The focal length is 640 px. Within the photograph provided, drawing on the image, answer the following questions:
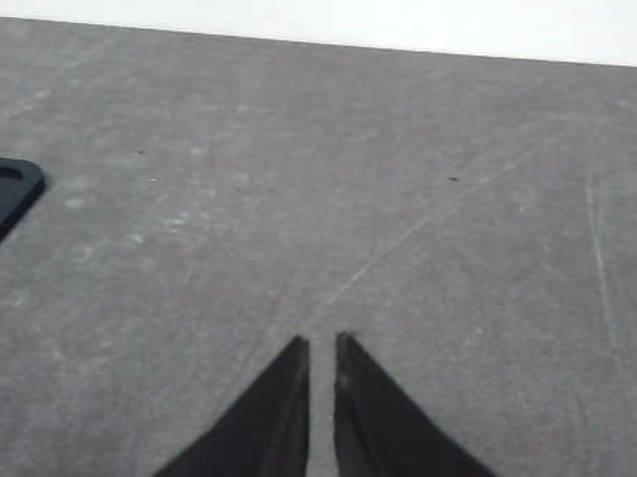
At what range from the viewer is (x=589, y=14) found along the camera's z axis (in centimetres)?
66.2

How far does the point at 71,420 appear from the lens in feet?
0.88

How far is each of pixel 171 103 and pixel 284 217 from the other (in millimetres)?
202

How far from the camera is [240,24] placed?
0.69m

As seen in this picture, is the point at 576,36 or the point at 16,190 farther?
the point at 576,36

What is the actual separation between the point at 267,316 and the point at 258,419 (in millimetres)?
236

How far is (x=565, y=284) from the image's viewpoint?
364 mm

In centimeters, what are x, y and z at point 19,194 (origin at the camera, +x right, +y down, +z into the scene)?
(-18.3, -2.7, 39.5)

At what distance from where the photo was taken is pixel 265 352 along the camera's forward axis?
307mm

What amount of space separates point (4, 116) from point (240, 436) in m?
0.49

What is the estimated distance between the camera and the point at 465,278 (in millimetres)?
363

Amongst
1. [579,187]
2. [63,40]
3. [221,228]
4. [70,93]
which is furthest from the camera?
[63,40]

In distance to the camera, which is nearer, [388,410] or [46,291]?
[388,410]

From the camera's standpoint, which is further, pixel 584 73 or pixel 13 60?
pixel 584 73

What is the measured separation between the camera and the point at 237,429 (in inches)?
3.52

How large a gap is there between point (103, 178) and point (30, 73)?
0.716 feet

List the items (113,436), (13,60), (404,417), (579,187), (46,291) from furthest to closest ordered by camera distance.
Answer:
(13,60) → (579,187) → (46,291) → (113,436) → (404,417)

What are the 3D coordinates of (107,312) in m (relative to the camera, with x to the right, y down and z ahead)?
(-0.104, 0.036, 0.323)

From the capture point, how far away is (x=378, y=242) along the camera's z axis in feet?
1.27

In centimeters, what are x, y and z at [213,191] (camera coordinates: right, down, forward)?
(-7.0, -3.1, 42.7)

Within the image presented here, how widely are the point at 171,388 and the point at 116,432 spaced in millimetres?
30

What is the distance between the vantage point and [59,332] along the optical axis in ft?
1.01

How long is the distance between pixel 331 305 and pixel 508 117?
0.31 metres
